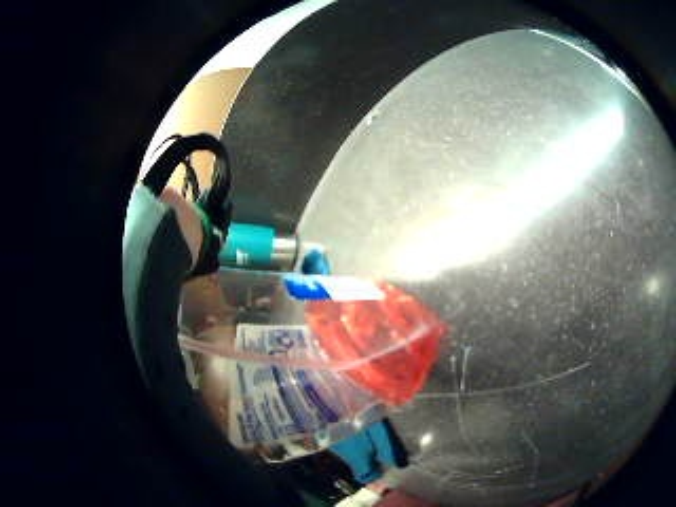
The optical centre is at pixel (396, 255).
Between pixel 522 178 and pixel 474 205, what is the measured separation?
38 millimetres

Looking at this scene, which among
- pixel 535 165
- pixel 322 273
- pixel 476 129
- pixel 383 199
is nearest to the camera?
pixel 535 165

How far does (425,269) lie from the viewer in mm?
122

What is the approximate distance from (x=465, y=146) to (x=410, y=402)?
0.702ft

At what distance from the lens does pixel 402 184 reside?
5.75 inches

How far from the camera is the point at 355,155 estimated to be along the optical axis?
21.3 centimetres

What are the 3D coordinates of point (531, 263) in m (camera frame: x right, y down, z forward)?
(0.073, 0.004, 0.075)

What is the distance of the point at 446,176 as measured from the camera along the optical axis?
11.6cm

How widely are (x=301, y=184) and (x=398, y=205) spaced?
24.3cm

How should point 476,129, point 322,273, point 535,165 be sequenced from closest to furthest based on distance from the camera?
point 535,165 → point 476,129 → point 322,273

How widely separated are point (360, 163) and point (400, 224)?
121 mm

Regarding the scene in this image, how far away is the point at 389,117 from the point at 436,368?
0.27m

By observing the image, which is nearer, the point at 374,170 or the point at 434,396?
the point at 434,396

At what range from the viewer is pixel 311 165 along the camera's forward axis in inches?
10.07

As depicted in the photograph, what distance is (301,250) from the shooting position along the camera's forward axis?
319 millimetres

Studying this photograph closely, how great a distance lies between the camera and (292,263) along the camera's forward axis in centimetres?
32.7

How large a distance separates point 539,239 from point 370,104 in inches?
11.09

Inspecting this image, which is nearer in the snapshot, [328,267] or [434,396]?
[434,396]

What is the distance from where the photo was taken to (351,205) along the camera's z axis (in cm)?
20.0

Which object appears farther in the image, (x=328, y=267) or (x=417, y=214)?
(x=328, y=267)

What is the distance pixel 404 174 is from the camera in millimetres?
146

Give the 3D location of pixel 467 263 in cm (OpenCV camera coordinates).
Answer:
(4.4, 0.5, 10.2)

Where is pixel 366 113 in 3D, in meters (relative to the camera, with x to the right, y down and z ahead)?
(-0.047, -0.223, 0.206)
